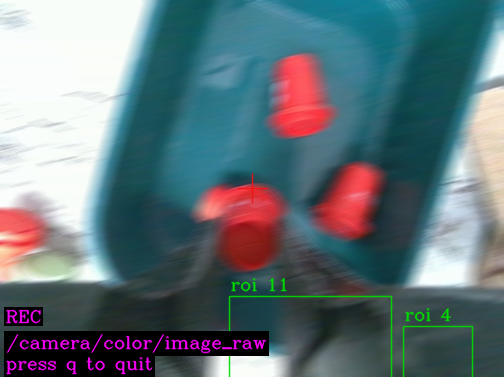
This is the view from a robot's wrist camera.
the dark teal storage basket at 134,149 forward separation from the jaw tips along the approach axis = 4 centimeters
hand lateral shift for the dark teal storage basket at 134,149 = left by 6 centimeters
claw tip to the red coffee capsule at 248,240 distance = 2 centimeters
